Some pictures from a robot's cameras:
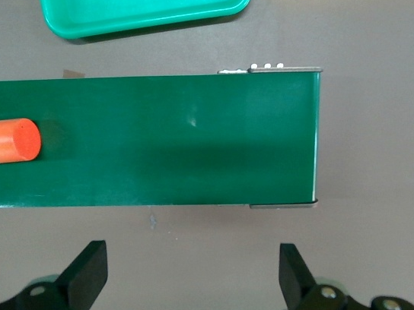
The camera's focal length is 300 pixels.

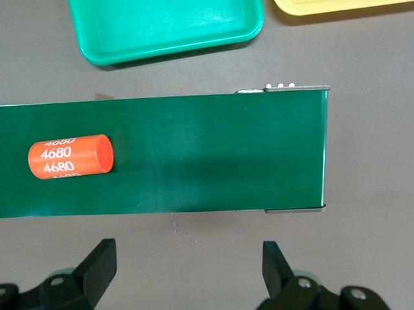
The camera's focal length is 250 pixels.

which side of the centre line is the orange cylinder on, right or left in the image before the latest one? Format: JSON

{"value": "left"}

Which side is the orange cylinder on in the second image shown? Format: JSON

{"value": "left"}

